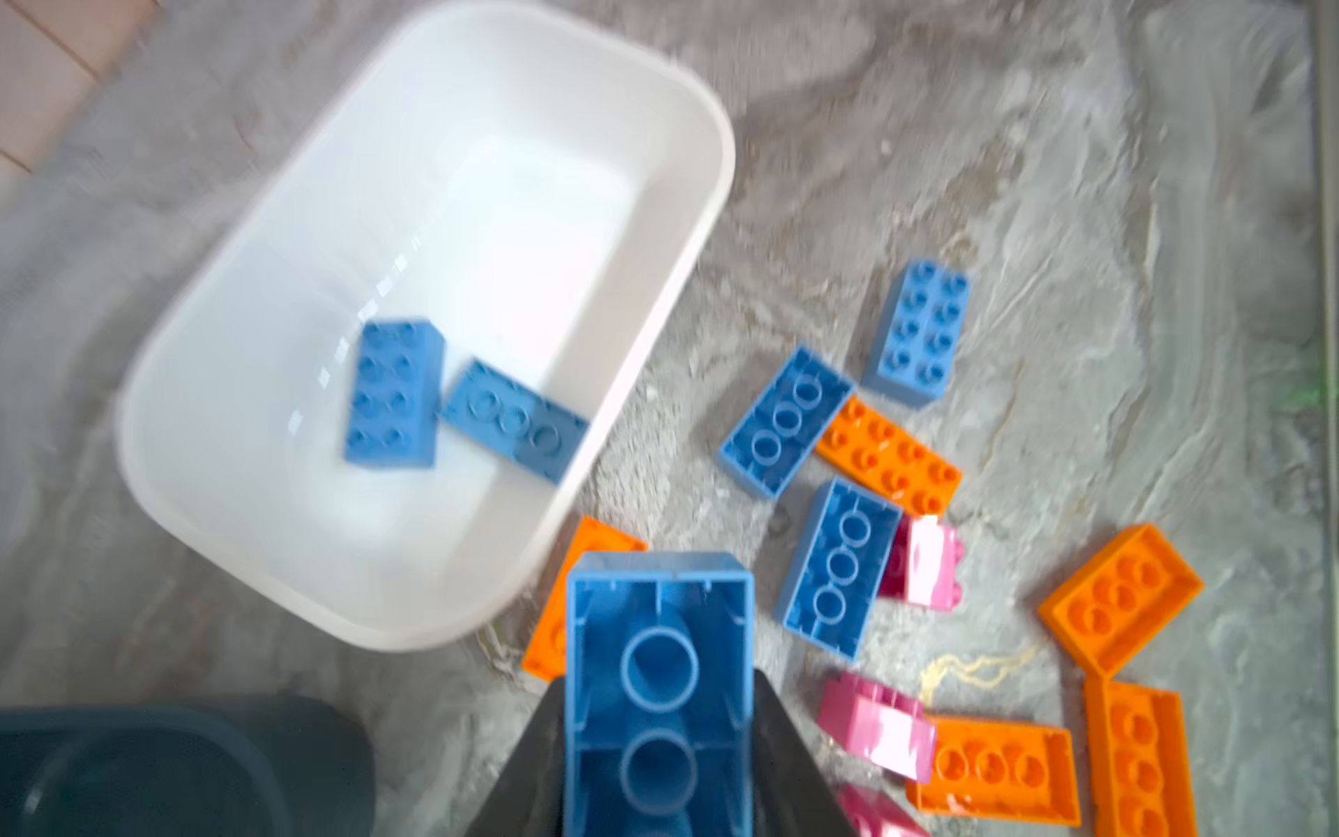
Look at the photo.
Scanning the photo bottom row first and moving up, which gets encountered earlier, the small pink brick at (876, 722) or the blue brick at (830, 591)? The small pink brick.
If a laser dot intended for the orange brick at (1137, 585) fell on the blue brick at (830, 591), would the dot be off to the left or right of where it should be? Left.
Suppose two copies of the small pink brick at (876, 722) slid sideways at the same speed in opposite directions. Which way, right or left, is the one that exits the photo last going? Left.
Which way should the small pink brick at (876, 722) slide to reach the farther side edge of the photo, left or right? Left.
Rejecting the object shown higher in the frame, which of the small pink brick at (876, 722) or the orange brick at (1137, 585) would be chosen? The small pink brick.
To guide a person at the camera from the blue brick at (830, 591) to the orange brick at (1137, 585), do I say go left or right? Right.
